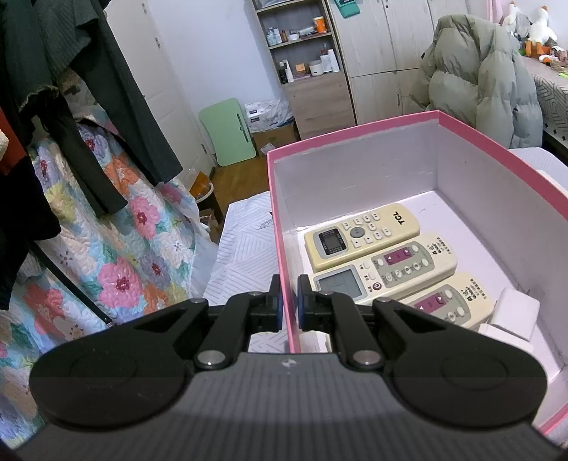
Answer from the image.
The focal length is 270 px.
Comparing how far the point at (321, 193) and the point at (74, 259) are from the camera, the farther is the point at (74, 259).
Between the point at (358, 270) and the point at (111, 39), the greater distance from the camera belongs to the point at (111, 39).
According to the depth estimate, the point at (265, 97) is 2.080 m from the camera.
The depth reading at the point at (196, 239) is 1.098 m.
